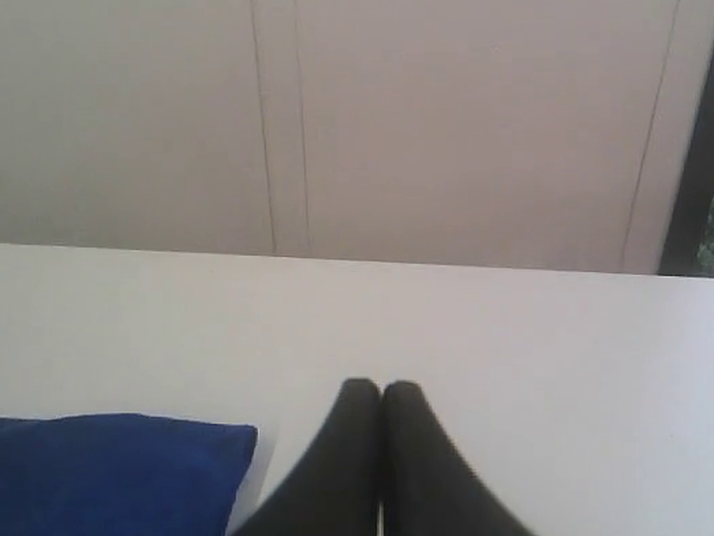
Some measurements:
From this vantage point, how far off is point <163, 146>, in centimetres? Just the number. 91.7
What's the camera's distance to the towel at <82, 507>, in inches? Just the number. 17.1
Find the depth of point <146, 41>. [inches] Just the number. 33.3
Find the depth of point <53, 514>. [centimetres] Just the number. 43.1
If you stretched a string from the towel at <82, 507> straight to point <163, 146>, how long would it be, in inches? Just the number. 22.9
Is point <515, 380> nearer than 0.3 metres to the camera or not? nope
